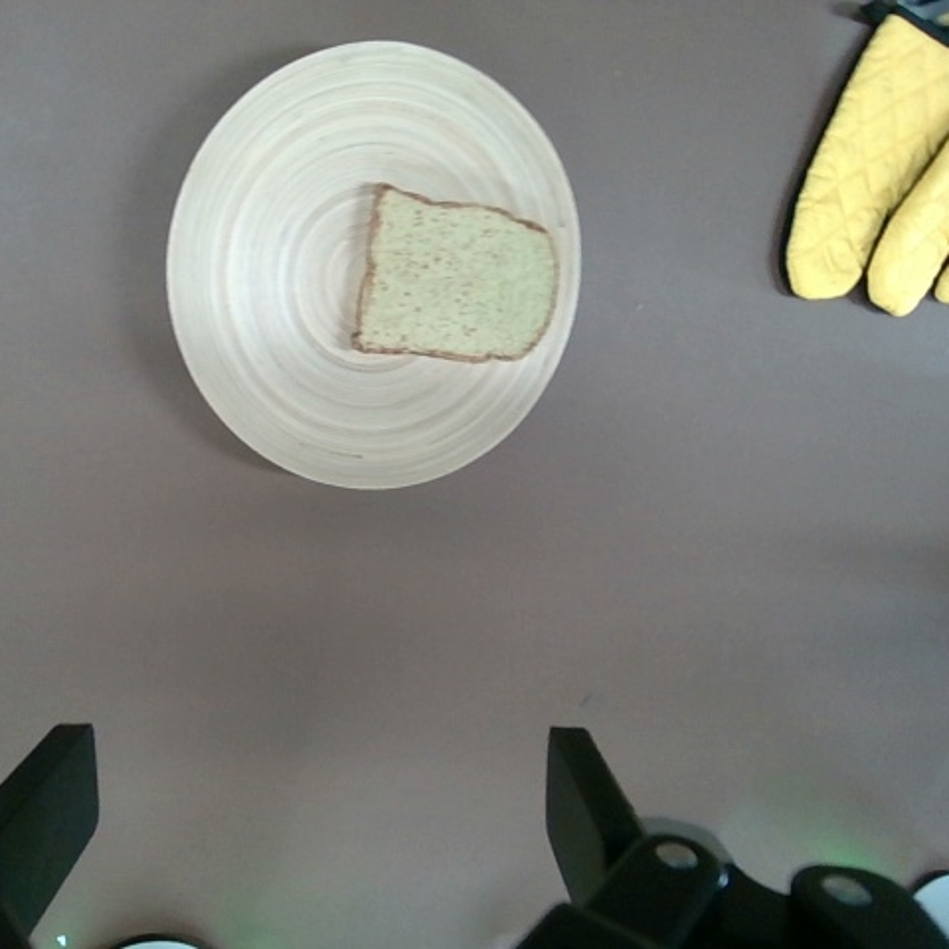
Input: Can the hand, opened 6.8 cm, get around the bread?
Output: no
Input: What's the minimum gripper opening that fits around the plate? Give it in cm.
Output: 29.7 cm
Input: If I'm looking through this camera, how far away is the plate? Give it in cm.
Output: 52.8 cm
